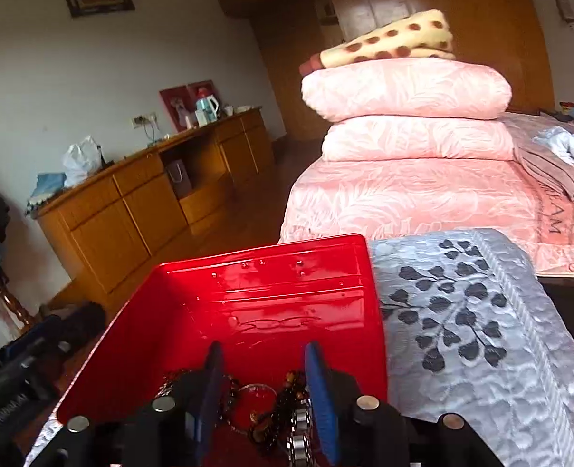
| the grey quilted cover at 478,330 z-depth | 21.2 cm |
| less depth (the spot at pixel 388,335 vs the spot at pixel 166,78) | the spot at pixel 388,335 |
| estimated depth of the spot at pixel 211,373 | 8.9 cm |
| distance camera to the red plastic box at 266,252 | 30.4 cm |
